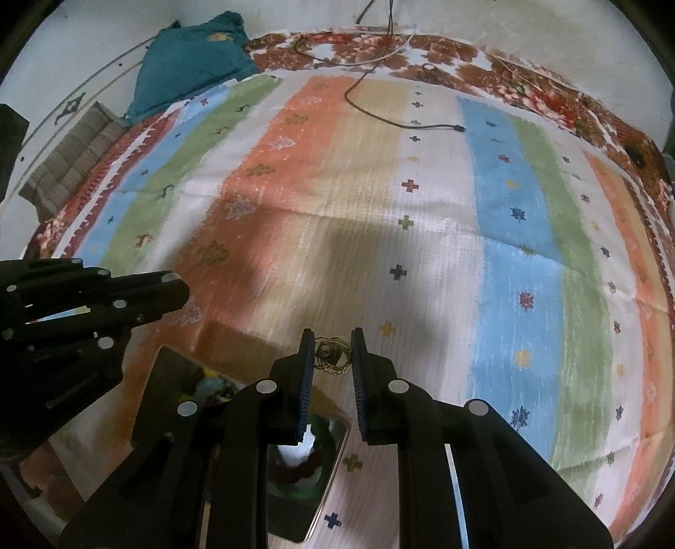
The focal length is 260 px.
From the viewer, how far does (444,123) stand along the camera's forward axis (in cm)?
34.8

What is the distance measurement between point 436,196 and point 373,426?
10.52 inches

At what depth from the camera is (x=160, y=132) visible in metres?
0.42

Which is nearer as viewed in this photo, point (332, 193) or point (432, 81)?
point (332, 193)

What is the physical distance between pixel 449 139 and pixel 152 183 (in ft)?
1.56

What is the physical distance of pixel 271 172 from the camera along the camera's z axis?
307mm

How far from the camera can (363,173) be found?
11.65 inches

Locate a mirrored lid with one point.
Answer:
(320, 477)

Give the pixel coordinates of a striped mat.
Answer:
[71, 156]

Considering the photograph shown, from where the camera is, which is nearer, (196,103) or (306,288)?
(306,288)

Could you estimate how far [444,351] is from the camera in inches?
7.79

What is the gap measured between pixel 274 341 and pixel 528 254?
0.912ft

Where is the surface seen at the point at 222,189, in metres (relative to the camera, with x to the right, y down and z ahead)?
(-0.147, -0.111, 0.298)

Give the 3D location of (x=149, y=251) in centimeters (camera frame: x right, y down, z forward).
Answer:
(-23.6, -3.2, 26.6)

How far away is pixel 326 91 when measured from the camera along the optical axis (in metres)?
0.41

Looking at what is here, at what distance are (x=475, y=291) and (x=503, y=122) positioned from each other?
398mm

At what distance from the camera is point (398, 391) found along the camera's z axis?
2.97 inches

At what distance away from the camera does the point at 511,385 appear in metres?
0.18

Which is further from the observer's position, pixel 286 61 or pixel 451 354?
pixel 286 61
